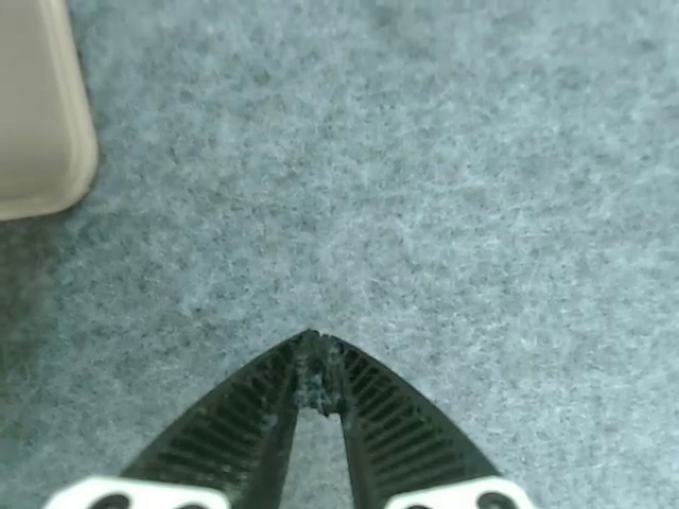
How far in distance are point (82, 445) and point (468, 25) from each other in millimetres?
169

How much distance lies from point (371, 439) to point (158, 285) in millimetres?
85

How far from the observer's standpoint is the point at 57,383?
0.489 ft

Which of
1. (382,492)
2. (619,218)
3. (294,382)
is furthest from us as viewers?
(619,218)

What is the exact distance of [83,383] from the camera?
0.487 ft

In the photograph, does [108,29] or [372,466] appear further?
[108,29]

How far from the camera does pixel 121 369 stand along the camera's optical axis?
147mm

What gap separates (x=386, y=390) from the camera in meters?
0.104

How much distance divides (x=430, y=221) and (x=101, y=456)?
4.93 inches

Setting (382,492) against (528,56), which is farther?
(528,56)

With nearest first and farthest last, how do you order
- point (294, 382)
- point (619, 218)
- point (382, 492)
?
point (382, 492) → point (294, 382) → point (619, 218)

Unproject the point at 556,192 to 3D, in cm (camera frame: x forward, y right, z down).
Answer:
(13.3, 5.6, -1.7)

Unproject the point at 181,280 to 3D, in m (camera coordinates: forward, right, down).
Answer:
(0.143, -0.051, 0.008)

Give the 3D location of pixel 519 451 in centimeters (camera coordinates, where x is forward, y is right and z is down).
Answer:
(14.3, 5.0, 5.8)

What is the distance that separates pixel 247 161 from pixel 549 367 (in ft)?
0.346

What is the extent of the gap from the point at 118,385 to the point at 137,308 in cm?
2.5

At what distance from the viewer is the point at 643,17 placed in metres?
0.127

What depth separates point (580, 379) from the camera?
0.139 m

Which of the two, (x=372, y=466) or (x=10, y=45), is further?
(x=10, y=45)

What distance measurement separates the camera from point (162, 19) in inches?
5.34

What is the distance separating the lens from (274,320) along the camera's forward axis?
0.467ft

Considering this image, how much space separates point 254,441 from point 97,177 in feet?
0.316

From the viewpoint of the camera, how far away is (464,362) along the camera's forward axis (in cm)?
14.1
